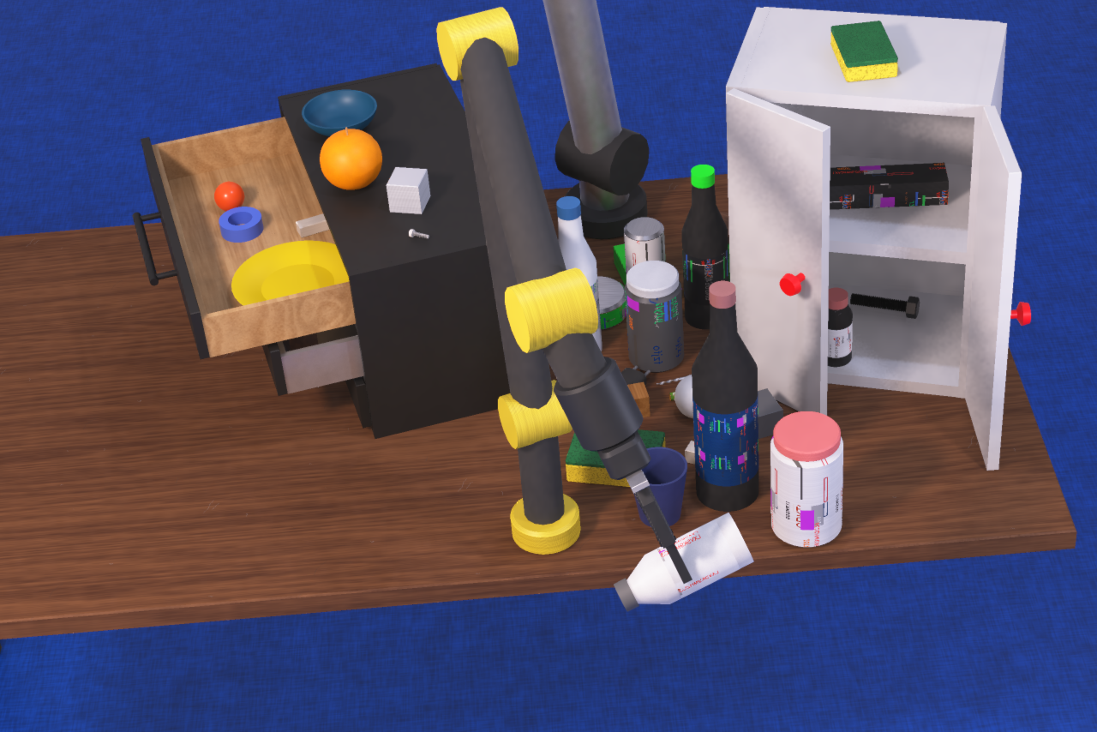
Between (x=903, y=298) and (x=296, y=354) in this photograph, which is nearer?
(x=296, y=354)

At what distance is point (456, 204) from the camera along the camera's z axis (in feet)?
8.611

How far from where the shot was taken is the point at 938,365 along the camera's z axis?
2.681 metres

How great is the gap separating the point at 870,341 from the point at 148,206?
97.28 inches

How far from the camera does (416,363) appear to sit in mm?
2621

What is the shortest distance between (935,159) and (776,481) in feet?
1.729

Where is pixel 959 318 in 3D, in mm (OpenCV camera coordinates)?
(538, -62, 2756)

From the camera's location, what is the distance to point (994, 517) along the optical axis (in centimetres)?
247.4

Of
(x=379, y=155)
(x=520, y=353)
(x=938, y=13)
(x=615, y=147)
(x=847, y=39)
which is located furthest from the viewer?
(x=938, y=13)

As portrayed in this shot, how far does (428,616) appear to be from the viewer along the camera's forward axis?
3669mm

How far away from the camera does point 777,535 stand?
2464 millimetres

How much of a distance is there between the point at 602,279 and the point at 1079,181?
207.6 centimetres

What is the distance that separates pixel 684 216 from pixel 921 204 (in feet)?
1.629

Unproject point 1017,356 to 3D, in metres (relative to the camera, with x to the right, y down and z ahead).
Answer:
(0.920, -0.019, 4.128)

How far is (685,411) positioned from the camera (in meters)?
2.633

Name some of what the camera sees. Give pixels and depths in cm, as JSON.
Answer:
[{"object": "jar", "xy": [654, 316], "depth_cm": 267.5}, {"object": "bowl", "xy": [339, 111], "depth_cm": 281.2}]

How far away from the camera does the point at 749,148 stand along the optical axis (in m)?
2.474

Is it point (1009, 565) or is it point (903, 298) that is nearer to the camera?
point (903, 298)
